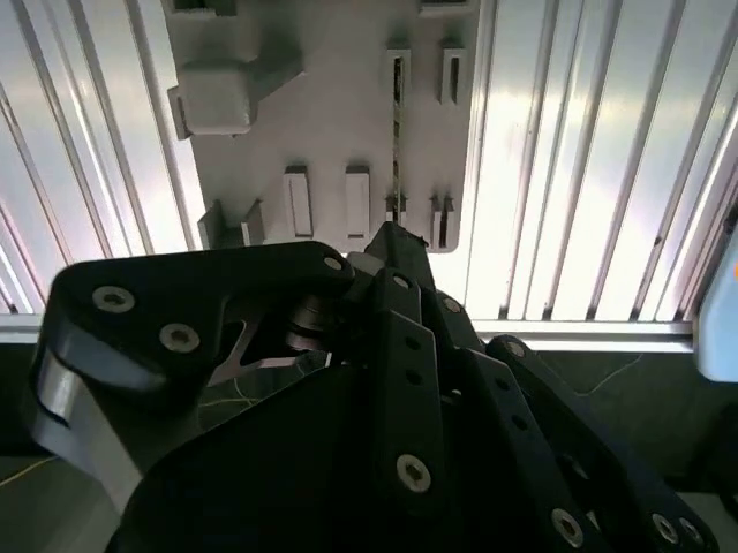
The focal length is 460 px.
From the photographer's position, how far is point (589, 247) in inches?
15.02

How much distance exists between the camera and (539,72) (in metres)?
0.31

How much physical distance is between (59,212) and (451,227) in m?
0.33

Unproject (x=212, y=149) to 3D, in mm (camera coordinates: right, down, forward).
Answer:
(-117, -94, 344)

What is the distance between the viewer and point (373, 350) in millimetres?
93

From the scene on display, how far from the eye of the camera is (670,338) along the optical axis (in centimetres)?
42.5

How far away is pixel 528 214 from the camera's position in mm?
369

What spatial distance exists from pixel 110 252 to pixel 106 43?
0.18m

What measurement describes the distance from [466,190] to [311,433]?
1.032 ft

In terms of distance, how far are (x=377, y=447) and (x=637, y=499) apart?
2.11 inches

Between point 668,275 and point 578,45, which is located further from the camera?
point 668,275

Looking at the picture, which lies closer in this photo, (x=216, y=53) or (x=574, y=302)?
(x=216, y=53)

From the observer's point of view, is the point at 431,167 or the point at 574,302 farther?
the point at 574,302

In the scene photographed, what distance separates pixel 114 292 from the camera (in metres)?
0.08

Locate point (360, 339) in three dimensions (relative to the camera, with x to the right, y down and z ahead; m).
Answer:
(-0.002, 0.015, 0.106)

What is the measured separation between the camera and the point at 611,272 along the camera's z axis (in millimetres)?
393

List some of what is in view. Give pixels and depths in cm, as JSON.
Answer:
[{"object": "grey plastic plate", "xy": [334, 114], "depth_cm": 32.7}]

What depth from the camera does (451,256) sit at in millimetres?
393
